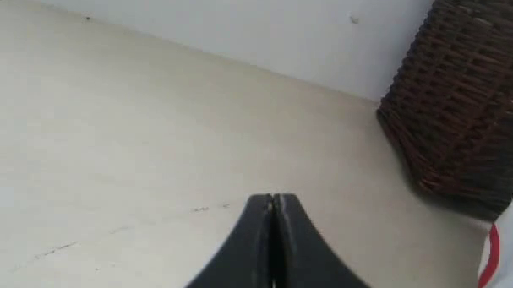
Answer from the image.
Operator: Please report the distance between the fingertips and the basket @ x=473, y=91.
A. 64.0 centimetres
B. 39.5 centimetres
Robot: B. 39.5 centimetres
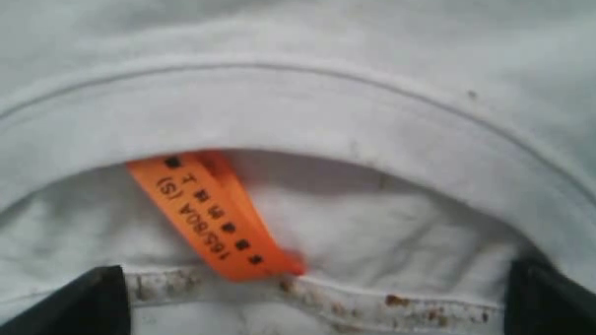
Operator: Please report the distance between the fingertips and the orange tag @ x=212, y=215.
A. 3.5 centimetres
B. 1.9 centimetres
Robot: A. 3.5 centimetres
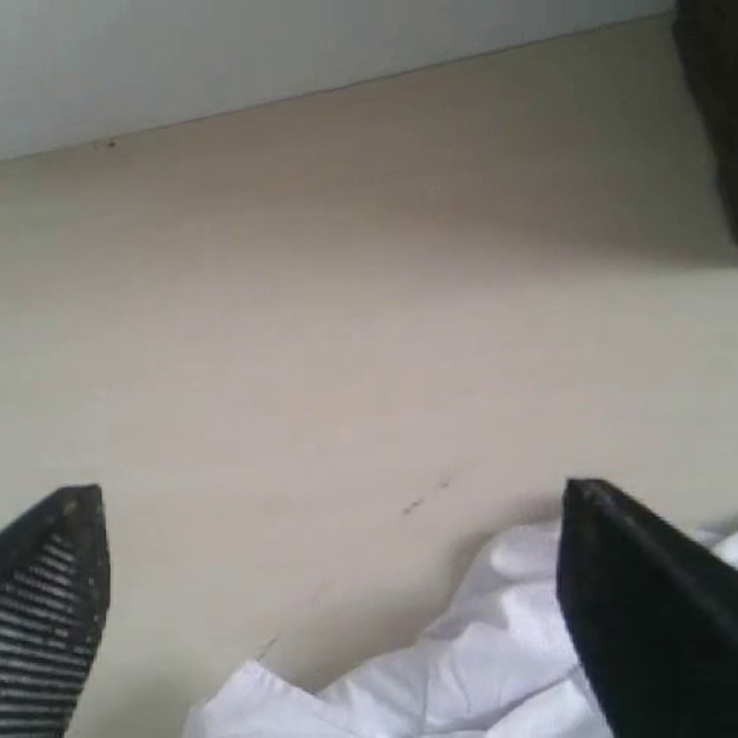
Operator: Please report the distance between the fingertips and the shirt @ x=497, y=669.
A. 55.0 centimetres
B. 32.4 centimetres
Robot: B. 32.4 centimetres
